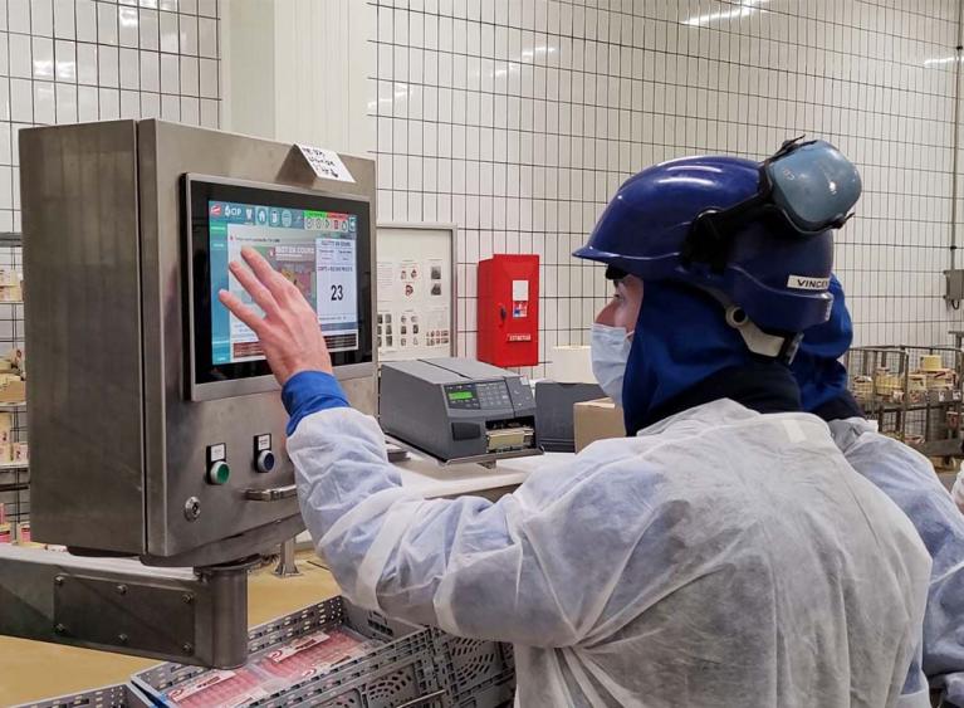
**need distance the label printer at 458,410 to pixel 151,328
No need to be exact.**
around 1.2 m

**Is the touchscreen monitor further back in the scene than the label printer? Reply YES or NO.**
NO

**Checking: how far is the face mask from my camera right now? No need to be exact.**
around 1.8 m

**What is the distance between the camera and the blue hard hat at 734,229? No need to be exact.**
around 1.6 m

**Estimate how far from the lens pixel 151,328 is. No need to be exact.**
around 1.7 m

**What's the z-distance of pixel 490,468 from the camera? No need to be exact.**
around 2.9 m

